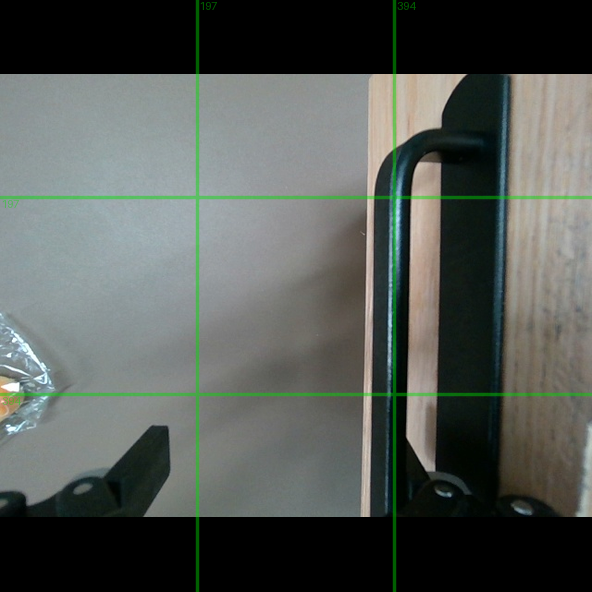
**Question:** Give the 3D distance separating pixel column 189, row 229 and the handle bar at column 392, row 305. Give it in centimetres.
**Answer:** approximately 26.5 cm

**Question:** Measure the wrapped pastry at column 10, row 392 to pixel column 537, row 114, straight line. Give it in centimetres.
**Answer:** approximately 38.0 cm

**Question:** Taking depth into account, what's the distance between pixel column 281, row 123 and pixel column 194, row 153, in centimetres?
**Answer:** approximately 8.6 cm

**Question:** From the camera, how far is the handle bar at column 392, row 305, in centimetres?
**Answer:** approximately 10.0 cm

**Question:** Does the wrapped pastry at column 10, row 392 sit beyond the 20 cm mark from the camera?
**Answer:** yes

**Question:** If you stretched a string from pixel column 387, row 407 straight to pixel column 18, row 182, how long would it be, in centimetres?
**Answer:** approximately 33.9 cm

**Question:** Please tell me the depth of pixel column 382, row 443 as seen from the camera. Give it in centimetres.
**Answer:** approximately 10.6 cm

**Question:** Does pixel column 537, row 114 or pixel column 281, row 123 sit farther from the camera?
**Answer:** pixel column 281, row 123

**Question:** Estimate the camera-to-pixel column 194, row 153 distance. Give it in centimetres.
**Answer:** approximately 31.9 cm

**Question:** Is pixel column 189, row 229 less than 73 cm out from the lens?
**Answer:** yes

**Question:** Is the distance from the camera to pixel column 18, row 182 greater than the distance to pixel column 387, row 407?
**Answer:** yes

